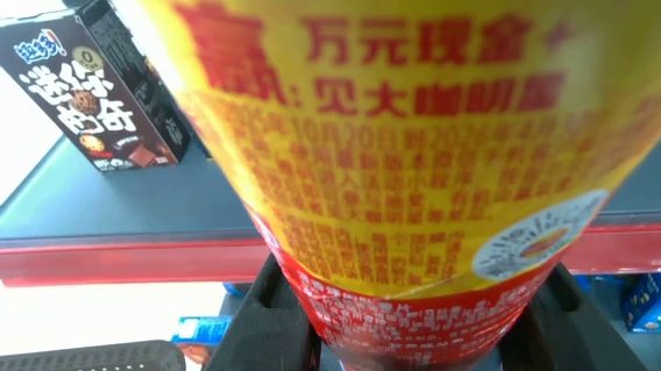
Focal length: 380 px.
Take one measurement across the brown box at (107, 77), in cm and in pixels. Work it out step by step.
Actual size: about 9.6 cm
Edge pixels: (52, 118), (140, 54)
Apparent size = sqrt((140 - 52)^2 + (118 - 54)^2) = 109 px
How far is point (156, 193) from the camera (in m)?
0.36
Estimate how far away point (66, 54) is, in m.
0.29
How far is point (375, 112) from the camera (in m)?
0.03
